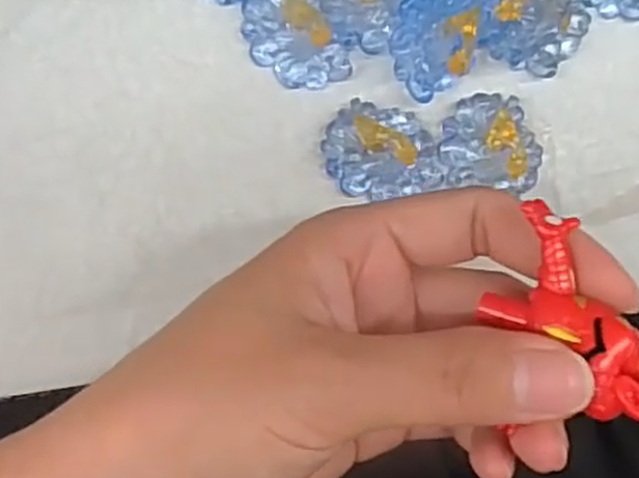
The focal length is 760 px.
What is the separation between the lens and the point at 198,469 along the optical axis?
6.05 inches

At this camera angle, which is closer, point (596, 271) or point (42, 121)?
point (596, 271)

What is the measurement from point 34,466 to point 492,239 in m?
0.112

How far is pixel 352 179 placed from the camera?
0.242 metres

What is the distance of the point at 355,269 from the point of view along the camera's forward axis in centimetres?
17.2

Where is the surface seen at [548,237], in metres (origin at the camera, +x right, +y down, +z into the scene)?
(0.048, 0.000, 0.160)

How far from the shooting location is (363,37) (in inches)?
9.21

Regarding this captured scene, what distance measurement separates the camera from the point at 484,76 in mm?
242

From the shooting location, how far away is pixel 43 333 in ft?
0.795

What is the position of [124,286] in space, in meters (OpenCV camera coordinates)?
(-0.061, 0.015, 0.241)

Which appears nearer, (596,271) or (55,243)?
(596,271)

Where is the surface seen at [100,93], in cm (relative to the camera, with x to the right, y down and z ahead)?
(-6.9, -4.6, 23.9)

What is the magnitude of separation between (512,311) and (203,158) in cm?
11.8

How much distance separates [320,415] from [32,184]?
0.453 feet

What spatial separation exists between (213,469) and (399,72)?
13.3cm

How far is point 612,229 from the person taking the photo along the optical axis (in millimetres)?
245

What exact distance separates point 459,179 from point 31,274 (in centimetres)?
13.8

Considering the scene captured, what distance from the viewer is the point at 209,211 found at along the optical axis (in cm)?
24.2

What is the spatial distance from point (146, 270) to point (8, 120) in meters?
0.064

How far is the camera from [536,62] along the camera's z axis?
23.9cm
